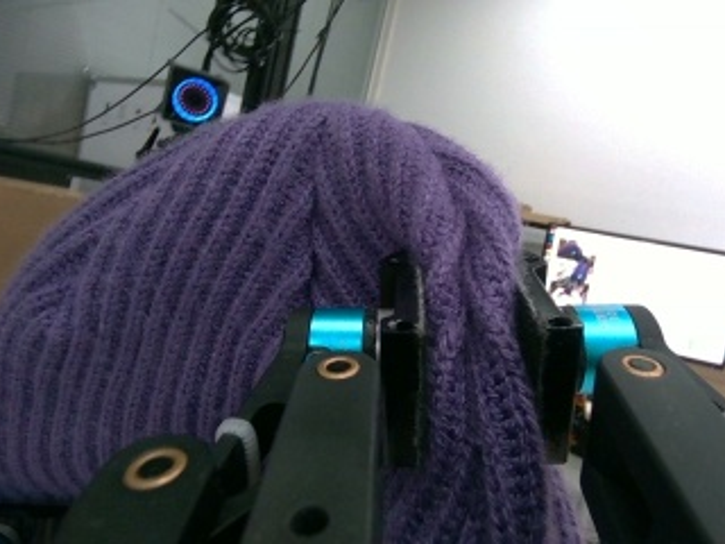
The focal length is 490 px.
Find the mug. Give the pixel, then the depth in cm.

There isn't a mug in this view.

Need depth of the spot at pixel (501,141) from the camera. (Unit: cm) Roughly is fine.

315 centimeters

